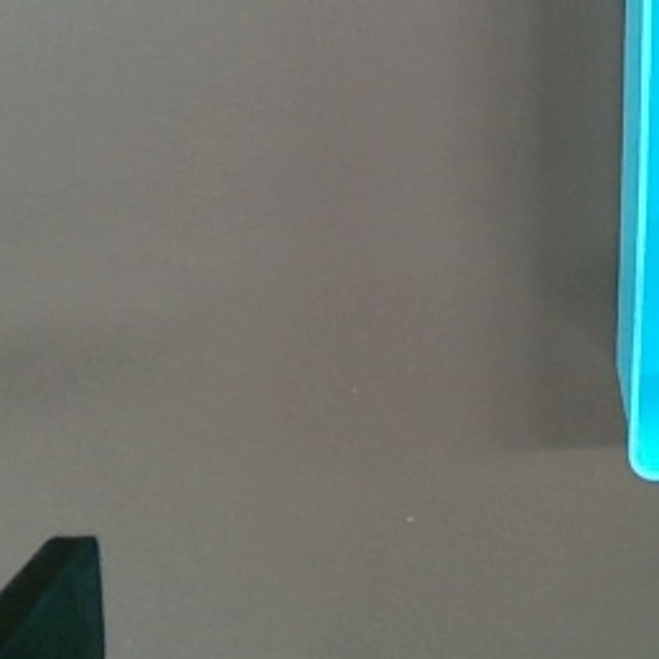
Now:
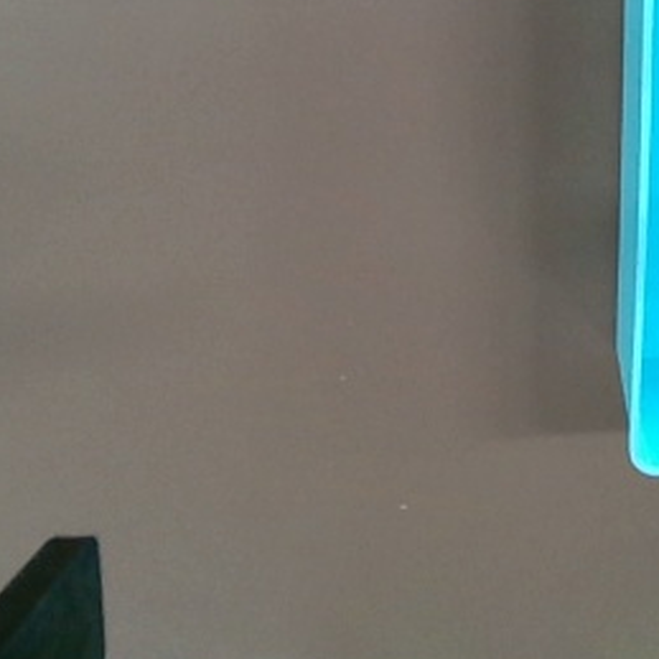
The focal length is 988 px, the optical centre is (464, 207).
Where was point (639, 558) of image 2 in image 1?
[638, 573]
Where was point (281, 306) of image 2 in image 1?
[297, 321]
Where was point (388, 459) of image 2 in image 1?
[396, 472]
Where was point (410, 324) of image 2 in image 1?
[420, 339]
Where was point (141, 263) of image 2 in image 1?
[165, 278]
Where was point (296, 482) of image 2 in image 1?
[307, 494]
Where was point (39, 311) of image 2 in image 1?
[66, 323]
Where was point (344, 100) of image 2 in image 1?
[362, 124]
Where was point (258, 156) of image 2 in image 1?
[279, 176]
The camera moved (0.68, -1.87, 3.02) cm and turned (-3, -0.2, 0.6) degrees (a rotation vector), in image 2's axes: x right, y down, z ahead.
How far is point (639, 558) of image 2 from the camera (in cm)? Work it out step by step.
In image 1: (638, 573)
Lens distortion: small
Without the rotation = (638, 573) rotated by (3, 0.2, -0.6) degrees = (642, 514)
Disparity in y = 514 - 558 = -44 px
Pixels from centre = 514 - 207 = 307 px
Depth = (focal length * move down - pixels from centre * move ahead) / disparity = (988 * (-1.87) - 307 * 3.02) / (-44) = (-1847.56 - 927.14) / (-44) = -2774.7 / (-44) = 63.1 cm
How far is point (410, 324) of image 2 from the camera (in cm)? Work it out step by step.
In image 1: (420, 339)
Lens distortion: small
Without the rotation = (420, 339) rotated by (3, 0.2, -0.6) degrees = (425, 287)
Disparity in y = 287 - 324 = -37 px
Pixels from centre = 287 - 207 = 80 px
Depth = (focal length * move down - pixels from centre * move ahead) / disparity = (988 * (-1.87) - 80 * 3.02) / (-37) = (-1847.56 - 241.6) / (-37) = -2089.16 / (-37) = 56.5 cm
